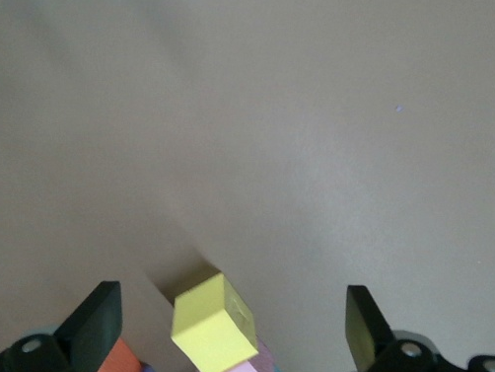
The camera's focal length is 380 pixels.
Question: How wide is the yellow cube seen at x=212, y=323 from the gripper's point of view?
Options: 17 cm | 8 cm
Answer: 8 cm

Question: How much distance separates the camera from the yellow cube seen at x=212, y=323?
Options: 35 cm | 19 cm
Answer: 35 cm

